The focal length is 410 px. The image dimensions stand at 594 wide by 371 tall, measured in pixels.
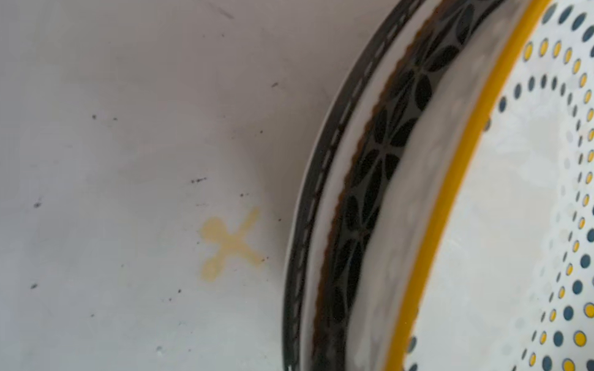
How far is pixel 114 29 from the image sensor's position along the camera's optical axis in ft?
0.341

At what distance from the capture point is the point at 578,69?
146 mm

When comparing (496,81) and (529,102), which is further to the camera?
(529,102)

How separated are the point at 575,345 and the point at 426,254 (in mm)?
178

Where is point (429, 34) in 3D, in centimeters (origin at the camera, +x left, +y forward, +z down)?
(-3.0, 8.8, -3.2)

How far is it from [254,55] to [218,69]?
11mm

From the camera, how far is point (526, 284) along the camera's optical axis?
0.567ft

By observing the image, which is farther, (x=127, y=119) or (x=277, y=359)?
(x=277, y=359)

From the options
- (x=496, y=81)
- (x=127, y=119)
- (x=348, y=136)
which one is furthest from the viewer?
(x=127, y=119)

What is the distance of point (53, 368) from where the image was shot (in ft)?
0.400

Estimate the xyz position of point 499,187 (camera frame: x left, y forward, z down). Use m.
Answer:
(-0.076, 0.147, 0.000)

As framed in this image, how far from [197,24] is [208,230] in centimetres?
5.5

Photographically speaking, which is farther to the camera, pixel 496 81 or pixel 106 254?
pixel 106 254

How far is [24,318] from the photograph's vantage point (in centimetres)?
11.5

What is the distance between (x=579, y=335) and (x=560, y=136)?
9.4 centimetres

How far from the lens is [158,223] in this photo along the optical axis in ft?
0.403

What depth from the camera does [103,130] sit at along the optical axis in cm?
11.0

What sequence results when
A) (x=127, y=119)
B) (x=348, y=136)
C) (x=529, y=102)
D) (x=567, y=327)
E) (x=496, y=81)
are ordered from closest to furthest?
(x=496, y=81) → (x=348, y=136) → (x=127, y=119) → (x=529, y=102) → (x=567, y=327)

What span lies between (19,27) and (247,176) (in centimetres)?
6.4

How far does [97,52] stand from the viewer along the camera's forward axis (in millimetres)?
104

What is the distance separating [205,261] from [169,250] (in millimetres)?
11

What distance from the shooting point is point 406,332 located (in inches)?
2.64

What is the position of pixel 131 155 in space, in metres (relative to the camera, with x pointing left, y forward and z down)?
(0.042, 0.115, -0.008)
